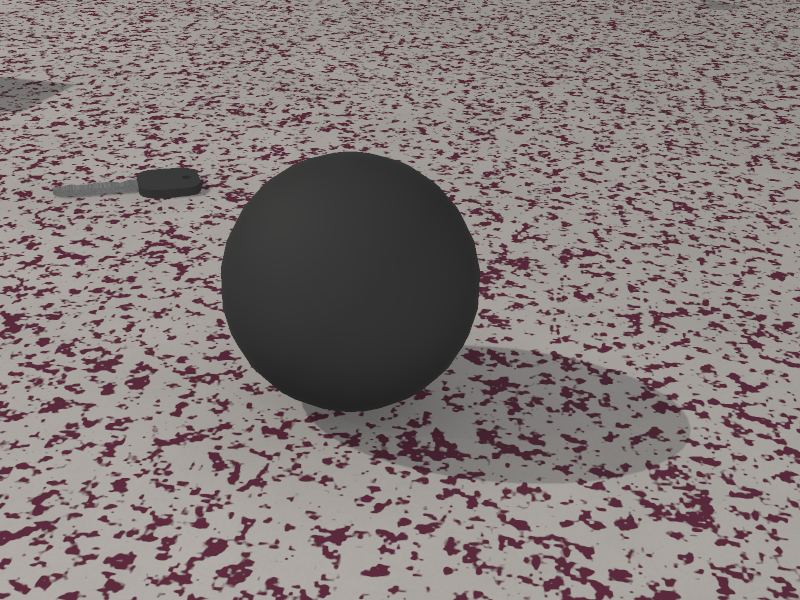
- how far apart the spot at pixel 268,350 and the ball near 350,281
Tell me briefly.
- I get 28 mm.
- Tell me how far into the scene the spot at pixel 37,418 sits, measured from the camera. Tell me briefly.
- 290 mm.
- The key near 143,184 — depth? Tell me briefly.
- 436 mm or so.
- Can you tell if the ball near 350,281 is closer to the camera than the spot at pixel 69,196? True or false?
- true
